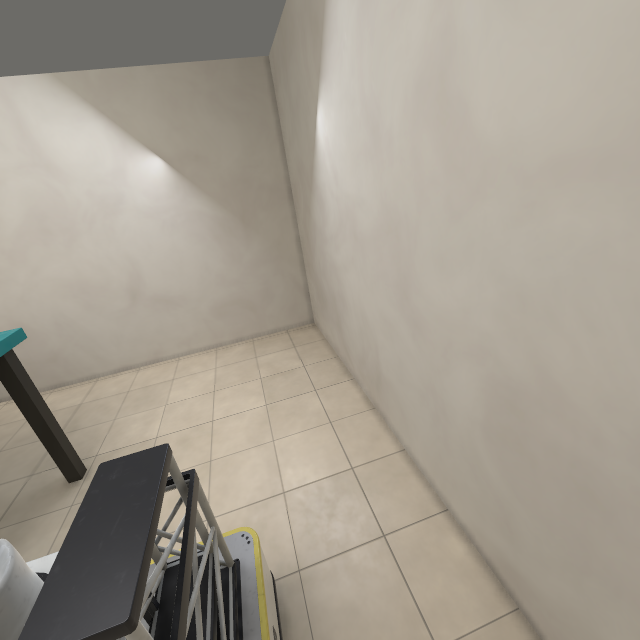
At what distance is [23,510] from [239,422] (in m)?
0.973

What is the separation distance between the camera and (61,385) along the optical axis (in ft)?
7.821

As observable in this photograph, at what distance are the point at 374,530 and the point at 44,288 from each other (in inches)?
97.92

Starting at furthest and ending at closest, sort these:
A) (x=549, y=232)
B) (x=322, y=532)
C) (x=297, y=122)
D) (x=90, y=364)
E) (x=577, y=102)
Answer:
(x=90, y=364), (x=297, y=122), (x=322, y=532), (x=549, y=232), (x=577, y=102)

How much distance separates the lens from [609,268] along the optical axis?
442 millimetres

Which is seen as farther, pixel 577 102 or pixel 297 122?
pixel 297 122

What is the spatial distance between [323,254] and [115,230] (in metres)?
1.432

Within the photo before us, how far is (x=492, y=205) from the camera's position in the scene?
0.610 metres

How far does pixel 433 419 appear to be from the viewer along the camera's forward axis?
1062mm

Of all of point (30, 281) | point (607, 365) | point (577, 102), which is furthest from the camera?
point (30, 281)

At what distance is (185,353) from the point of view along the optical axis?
2558 mm

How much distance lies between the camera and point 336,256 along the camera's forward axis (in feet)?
5.481

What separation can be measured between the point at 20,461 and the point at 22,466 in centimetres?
6.1

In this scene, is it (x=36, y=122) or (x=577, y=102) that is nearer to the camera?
(x=577, y=102)

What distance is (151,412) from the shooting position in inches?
75.65

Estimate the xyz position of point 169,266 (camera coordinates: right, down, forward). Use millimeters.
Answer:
(-1097, -390, 2298)

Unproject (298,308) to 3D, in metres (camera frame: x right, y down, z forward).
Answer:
(-0.183, -0.098, 2.689)

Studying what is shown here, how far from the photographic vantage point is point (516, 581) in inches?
32.80

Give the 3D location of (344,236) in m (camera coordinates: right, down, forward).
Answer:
(0.114, -0.390, 1.473)

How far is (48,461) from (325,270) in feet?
5.998

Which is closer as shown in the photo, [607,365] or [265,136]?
[607,365]

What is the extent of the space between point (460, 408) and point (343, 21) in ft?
4.051

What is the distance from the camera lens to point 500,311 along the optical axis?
65.6 cm
